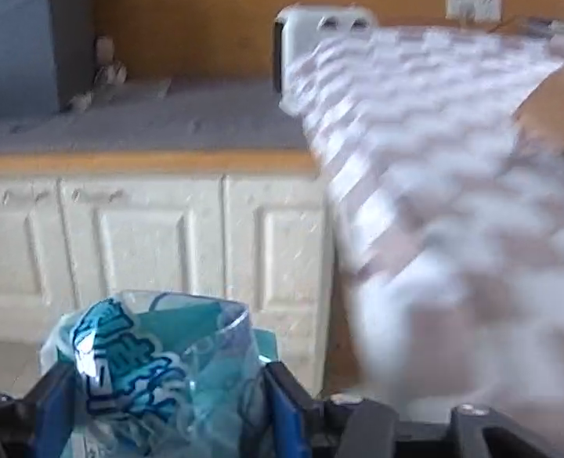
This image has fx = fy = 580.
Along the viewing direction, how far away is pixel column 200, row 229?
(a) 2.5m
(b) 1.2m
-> b
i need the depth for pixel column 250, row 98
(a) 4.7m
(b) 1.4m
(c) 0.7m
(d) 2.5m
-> b
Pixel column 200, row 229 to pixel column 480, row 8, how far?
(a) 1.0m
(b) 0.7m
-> a
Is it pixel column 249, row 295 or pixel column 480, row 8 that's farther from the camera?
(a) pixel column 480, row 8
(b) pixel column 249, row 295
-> a
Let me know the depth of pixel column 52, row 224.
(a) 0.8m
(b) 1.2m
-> b
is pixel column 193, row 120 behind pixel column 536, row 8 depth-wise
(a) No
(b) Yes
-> a
